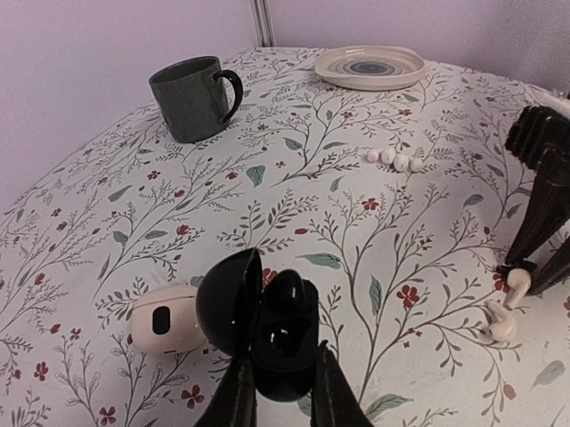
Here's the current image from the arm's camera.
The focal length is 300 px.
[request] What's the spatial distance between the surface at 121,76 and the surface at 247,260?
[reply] 51.3 cm
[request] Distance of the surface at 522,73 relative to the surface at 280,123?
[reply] 51.4 cm
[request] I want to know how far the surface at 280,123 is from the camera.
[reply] 36.4 cm
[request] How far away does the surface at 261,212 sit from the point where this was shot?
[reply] 25.5 cm
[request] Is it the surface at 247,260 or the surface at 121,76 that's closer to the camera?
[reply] the surface at 247,260
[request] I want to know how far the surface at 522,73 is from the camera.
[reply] 43.3 cm
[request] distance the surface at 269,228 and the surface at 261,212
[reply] 2.1 cm
